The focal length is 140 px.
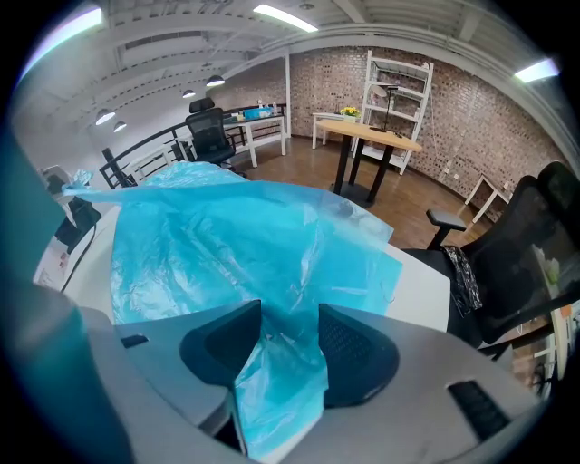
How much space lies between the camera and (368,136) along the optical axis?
0.725 meters

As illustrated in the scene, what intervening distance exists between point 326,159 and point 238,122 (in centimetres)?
160.0

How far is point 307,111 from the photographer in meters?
2.816

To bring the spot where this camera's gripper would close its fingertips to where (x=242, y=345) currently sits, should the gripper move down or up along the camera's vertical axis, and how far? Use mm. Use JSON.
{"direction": "down", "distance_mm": 22}

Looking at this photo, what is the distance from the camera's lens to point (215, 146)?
61.65 inches

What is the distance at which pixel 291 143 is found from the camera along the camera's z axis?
3.018 meters

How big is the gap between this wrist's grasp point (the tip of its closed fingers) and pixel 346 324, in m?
0.055

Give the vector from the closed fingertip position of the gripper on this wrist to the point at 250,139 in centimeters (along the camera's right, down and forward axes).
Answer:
(-61.0, -149.6, 165.5)

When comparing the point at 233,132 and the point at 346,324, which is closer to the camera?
the point at 346,324

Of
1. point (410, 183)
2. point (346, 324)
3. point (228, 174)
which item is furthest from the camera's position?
point (410, 183)

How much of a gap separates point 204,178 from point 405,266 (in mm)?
413

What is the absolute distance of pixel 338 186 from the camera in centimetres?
137.8

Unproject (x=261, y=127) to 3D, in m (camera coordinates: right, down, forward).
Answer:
(-0.778, -2.772, 2.938)

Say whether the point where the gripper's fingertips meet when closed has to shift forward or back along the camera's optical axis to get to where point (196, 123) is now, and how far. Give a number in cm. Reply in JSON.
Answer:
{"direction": "forward", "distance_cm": 117.7}

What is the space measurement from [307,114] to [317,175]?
8.176 feet

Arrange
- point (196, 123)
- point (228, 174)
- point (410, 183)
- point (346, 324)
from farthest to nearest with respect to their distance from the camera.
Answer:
point (410, 183), point (196, 123), point (228, 174), point (346, 324)

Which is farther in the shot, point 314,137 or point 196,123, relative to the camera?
point 314,137

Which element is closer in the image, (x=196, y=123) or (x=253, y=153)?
(x=196, y=123)

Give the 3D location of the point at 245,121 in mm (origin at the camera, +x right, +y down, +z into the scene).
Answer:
(-677, -1648, 1597)

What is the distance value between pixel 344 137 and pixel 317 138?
275.0 cm

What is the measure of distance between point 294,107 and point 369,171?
285.7 centimetres

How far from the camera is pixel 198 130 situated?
53.09 inches

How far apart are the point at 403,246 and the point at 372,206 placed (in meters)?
0.576

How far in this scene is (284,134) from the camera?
7.153 feet

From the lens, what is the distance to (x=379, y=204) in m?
1.426

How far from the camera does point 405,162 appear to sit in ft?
6.069

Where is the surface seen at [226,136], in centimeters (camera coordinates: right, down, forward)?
(-91.7, -138.2, 156.0)
